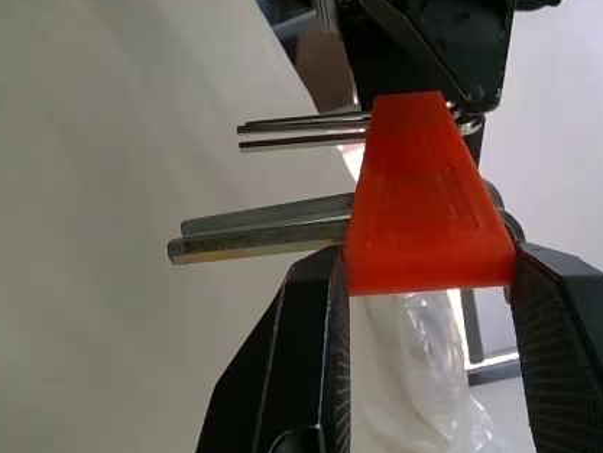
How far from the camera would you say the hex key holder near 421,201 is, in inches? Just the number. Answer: 4.1
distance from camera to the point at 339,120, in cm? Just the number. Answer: 11.8
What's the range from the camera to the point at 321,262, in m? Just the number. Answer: 0.091
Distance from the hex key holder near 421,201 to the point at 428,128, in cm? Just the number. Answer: 2.1
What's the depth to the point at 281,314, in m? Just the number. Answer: 0.075
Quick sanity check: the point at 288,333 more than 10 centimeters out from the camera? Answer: No
